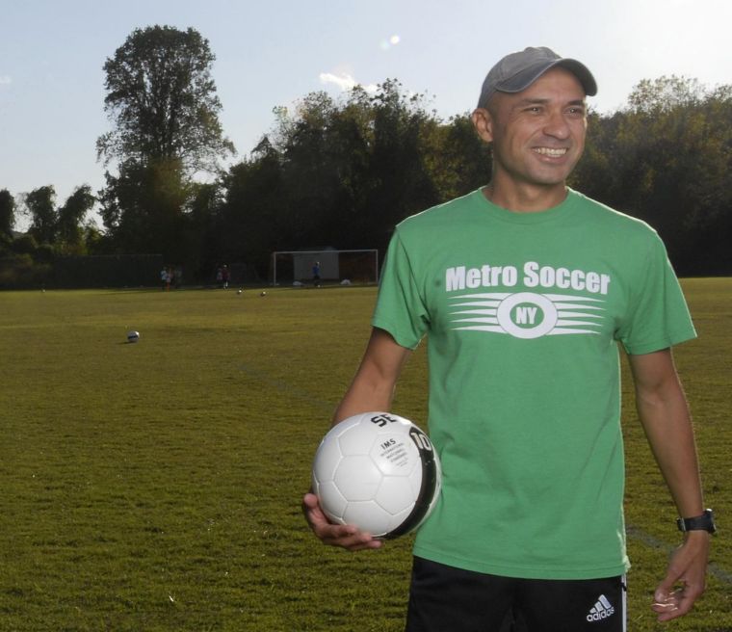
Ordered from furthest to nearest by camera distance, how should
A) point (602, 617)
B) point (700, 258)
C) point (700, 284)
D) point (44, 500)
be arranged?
point (700, 258), point (700, 284), point (44, 500), point (602, 617)

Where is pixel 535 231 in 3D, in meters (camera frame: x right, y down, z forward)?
(0.44, -0.22, 2.62)

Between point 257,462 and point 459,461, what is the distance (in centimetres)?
561

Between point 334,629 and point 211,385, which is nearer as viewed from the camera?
point 334,629

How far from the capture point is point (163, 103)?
243 ft

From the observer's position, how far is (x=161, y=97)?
74.4m

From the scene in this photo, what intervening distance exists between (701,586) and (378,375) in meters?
1.02

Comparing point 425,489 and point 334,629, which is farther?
point 334,629

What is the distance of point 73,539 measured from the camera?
595 cm

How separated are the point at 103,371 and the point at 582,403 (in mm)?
13177

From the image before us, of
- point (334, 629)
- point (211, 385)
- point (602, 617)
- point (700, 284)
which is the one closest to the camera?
point (602, 617)

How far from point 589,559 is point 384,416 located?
65 cm

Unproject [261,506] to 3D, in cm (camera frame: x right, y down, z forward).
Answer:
(-69, 125, 664)

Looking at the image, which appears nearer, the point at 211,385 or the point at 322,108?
the point at 211,385

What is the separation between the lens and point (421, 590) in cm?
256

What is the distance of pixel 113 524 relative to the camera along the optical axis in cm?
623

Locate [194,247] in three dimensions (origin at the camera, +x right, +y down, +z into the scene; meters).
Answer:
(-11.21, -4.49, 65.81)

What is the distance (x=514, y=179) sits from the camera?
2.70m

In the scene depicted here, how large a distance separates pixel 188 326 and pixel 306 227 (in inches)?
1616

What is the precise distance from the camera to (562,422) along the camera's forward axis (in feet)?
8.30

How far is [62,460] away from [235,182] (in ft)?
197

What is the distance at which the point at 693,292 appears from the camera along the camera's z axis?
35.8 m

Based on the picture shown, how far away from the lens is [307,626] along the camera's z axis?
14.9 ft
